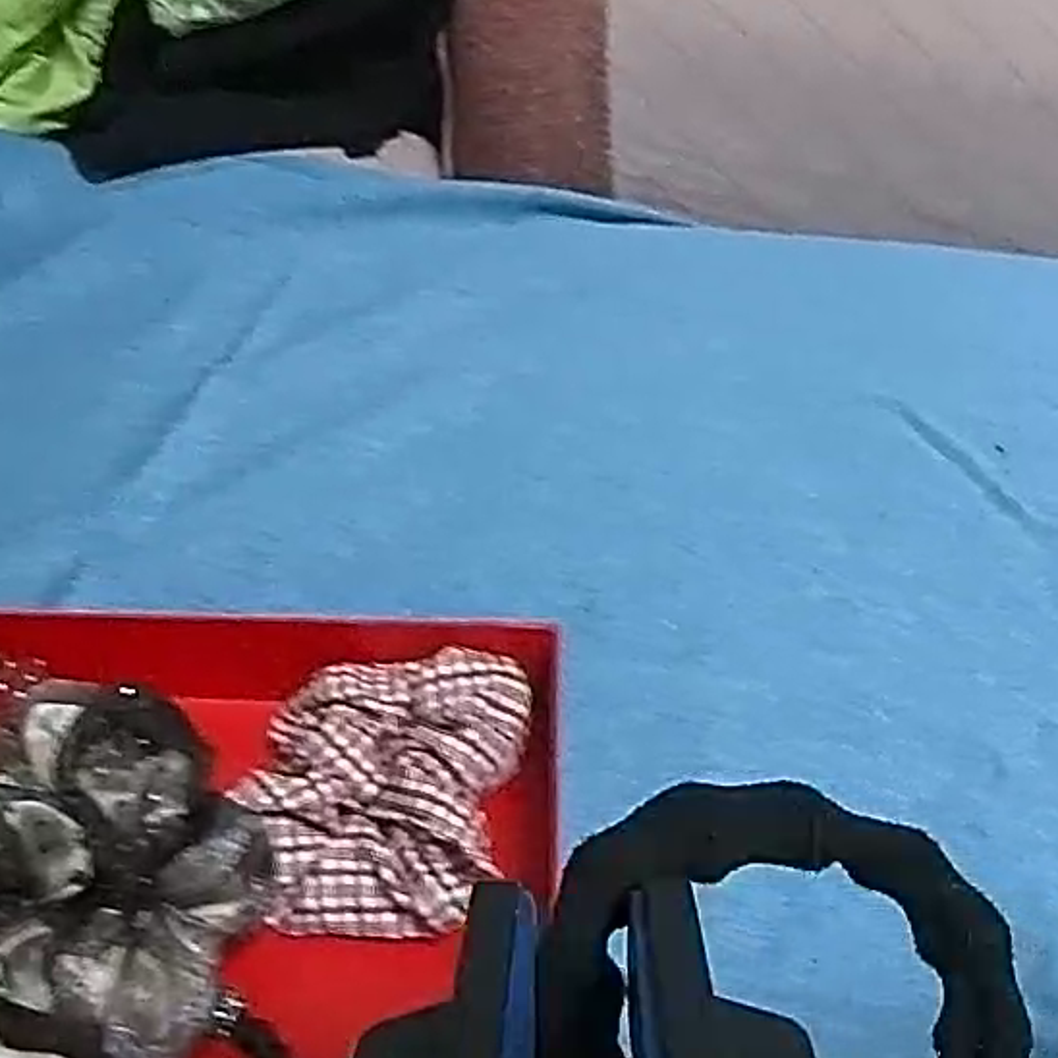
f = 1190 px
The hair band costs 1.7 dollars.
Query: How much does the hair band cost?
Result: 1.7 dollars
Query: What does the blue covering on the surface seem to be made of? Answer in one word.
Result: Fabric
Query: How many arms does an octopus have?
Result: Eight arms
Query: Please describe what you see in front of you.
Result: My gripper is at a black ring-shaped band on a blue cloth, beside a red tray holding a checked scrunchie and a grey flower-shaped accessory.
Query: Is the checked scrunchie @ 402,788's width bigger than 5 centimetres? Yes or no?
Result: yes
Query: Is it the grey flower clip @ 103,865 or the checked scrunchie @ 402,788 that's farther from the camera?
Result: the checked scrunchie
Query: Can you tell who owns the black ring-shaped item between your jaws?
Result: No, I can't tell who owns it from a photo.
